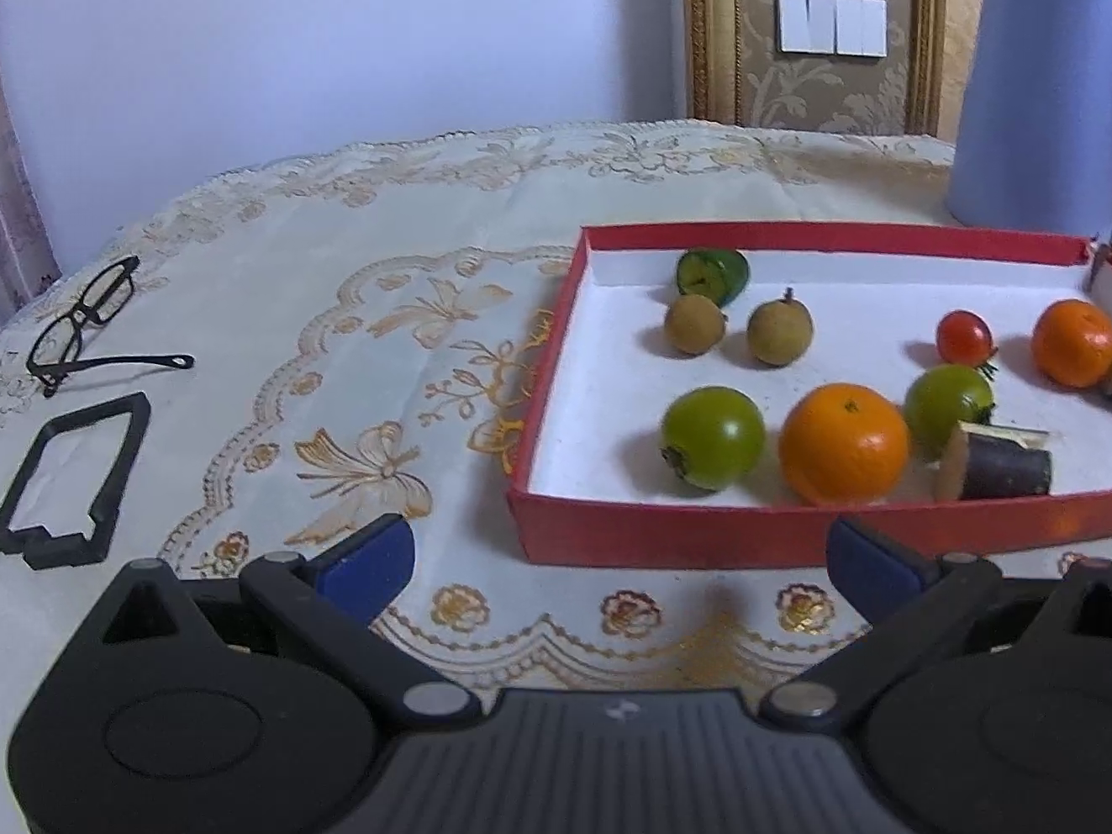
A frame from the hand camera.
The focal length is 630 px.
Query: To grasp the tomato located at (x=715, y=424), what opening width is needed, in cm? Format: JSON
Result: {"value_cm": 3.3}
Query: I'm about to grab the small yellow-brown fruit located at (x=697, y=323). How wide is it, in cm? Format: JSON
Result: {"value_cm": 2.5}
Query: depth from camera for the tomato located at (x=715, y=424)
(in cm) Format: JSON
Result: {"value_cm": 19.0}
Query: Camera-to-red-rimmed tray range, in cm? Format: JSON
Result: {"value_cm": 23.0}
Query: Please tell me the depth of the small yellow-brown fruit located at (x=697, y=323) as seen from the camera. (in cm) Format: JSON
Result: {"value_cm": 25.4}
